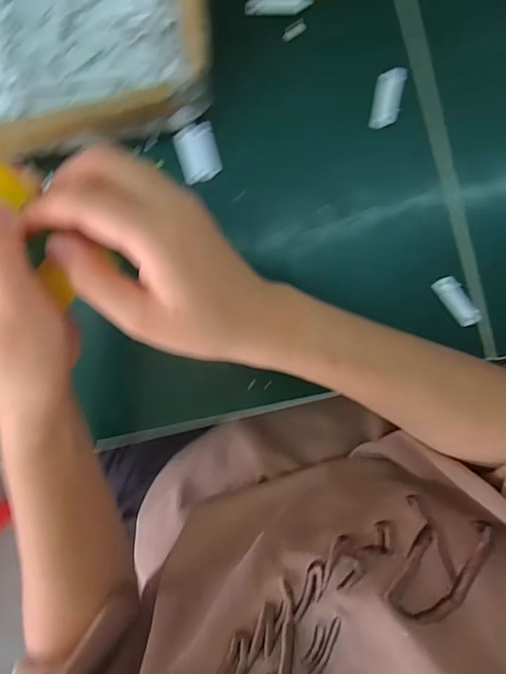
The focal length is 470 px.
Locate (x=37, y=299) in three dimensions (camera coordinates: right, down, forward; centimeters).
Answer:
(-9.9, -1.7, 20.4)

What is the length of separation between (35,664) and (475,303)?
37.7 cm

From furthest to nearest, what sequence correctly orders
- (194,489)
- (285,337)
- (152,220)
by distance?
1. (194,489)
2. (285,337)
3. (152,220)

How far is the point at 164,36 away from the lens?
279 mm

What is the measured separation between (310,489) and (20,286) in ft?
0.794

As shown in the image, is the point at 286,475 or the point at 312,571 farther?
the point at 286,475

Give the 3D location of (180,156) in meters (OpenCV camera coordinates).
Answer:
(-0.052, -0.129, 0.318)

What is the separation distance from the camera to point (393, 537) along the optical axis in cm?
27.8

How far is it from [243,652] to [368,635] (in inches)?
2.57

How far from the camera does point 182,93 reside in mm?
254

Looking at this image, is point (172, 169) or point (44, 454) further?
point (172, 169)

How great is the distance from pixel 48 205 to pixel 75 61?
0.480ft

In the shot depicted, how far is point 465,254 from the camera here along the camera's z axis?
1.113 feet

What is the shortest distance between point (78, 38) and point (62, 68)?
0.078 ft

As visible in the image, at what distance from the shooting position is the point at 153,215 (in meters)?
0.190

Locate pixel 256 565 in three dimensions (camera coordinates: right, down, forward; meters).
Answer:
(0.000, 0.131, 0.290)

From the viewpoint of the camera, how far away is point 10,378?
0.216m

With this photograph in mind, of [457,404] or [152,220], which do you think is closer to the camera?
[152,220]

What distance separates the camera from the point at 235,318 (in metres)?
0.220

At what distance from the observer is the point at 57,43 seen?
0.267 m

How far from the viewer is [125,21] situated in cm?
27.5

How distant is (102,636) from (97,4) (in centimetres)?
39.8

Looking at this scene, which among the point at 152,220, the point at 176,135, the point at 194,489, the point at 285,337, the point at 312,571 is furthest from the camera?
the point at 194,489
